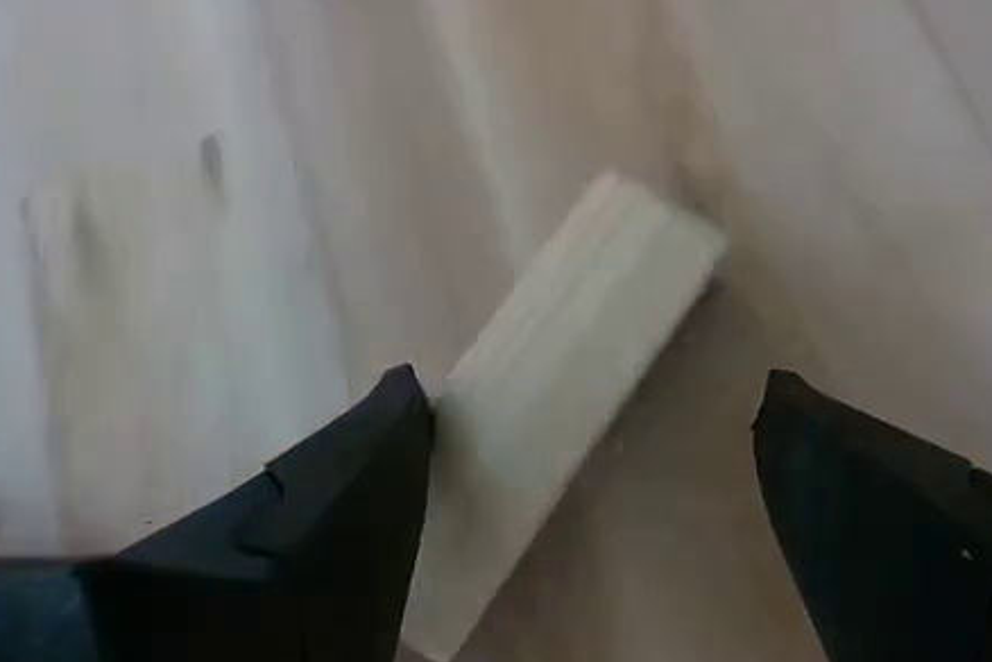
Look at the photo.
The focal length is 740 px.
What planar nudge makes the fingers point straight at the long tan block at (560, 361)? left by 0.4 cm, up by 0.7 cm
